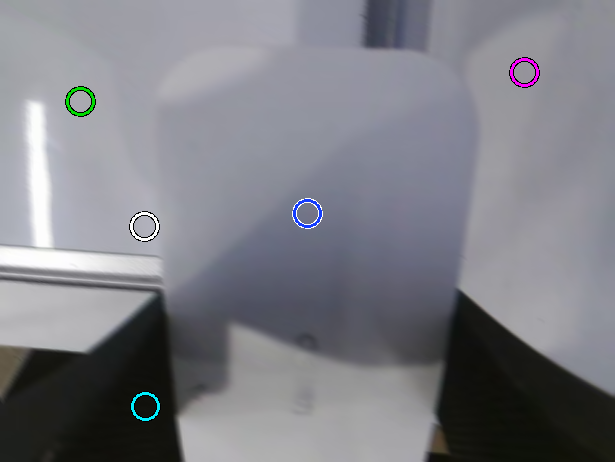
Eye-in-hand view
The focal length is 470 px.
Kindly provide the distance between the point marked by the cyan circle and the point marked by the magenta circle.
0.21 metres.
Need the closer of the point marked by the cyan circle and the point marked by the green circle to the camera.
The point marked by the cyan circle.
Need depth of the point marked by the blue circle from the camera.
0.09 metres.
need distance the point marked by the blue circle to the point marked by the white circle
0.18 metres.
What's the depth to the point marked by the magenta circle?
0.22 metres.
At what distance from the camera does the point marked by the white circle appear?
0.25 metres.
